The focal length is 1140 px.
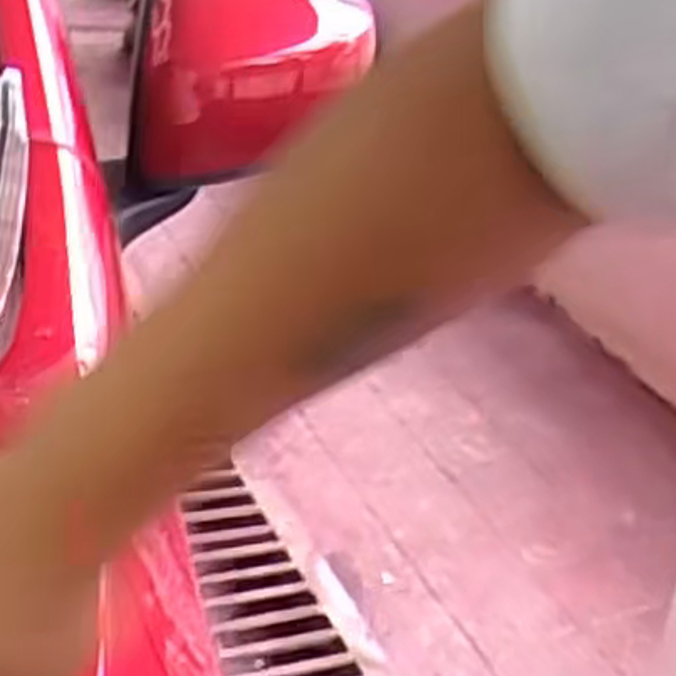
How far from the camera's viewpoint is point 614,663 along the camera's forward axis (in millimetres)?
1985

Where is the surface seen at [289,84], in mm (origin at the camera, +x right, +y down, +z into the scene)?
(-36, -191, 852)

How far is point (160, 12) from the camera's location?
2.634 ft

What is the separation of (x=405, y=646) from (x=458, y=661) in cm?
8.7

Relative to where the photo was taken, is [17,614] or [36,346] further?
[36,346]

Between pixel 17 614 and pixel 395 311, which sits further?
pixel 395 311

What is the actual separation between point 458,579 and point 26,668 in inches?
68.74

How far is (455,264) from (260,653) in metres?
1.465

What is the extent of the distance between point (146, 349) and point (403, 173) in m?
0.108

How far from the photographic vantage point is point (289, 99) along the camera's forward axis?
0.864 meters

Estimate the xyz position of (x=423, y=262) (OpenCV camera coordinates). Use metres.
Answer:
(0.029, -0.027, 0.402)

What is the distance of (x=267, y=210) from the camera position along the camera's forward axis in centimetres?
39.4

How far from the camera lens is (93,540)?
383 millimetres

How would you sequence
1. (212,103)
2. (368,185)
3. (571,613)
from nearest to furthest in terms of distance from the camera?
1. (368,185)
2. (212,103)
3. (571,613)

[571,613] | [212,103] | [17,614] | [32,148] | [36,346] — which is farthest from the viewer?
[571,613]

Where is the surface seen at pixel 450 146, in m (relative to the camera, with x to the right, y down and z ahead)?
(0.040, -0.068, 0.406)

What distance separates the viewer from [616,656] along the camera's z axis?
1.995 m

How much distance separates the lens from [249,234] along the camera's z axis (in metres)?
0.391

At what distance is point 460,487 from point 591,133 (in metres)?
1.953

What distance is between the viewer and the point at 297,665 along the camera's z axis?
1768 millimetres

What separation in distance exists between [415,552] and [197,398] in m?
1.732

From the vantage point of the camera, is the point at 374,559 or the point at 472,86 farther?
the point at 374,559

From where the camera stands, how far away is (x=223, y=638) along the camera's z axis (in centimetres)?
179.2
